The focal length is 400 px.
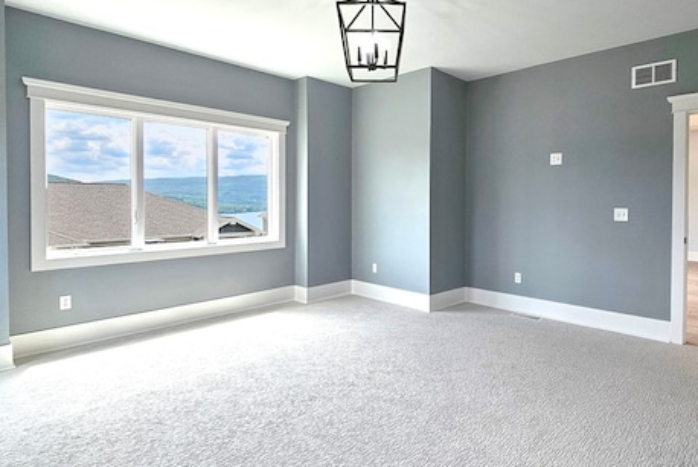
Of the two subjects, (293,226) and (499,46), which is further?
(293,226)

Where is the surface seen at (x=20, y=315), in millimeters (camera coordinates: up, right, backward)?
(-632, -2602, -3719)

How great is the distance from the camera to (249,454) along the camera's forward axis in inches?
86.8

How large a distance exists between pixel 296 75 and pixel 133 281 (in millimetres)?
2892

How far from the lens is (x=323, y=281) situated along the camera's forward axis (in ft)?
17.6

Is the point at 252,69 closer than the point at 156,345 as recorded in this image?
No

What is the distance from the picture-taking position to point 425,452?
209 centimetres

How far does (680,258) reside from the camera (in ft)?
10.7

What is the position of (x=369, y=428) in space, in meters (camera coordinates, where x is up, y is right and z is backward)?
(-1.08, 0.14, -2.35)

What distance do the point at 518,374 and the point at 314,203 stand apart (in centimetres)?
317

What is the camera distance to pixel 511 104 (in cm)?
445

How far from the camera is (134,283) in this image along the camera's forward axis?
4233 millimetres

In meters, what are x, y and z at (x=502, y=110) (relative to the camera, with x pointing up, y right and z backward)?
(1.47, 1.84, -4.54)

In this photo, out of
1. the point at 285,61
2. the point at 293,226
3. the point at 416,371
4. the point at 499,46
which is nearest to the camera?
the point at 416,371

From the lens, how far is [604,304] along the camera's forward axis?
12.5 ft

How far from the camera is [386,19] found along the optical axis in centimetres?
308

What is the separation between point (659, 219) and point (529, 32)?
208 cm

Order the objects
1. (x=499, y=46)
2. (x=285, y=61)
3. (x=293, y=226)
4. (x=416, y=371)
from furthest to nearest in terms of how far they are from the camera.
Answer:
1. (x=293, y=226)
2. (x=285, y=61)
3. (x=499, y=46)
4. (x=416, y=371)

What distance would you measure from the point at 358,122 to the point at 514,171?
7.03ft

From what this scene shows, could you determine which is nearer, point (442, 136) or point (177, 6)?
point (177, 6)

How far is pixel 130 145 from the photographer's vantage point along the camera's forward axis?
4.15 metres

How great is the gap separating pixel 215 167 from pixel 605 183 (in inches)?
164

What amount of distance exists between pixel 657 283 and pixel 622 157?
122cm
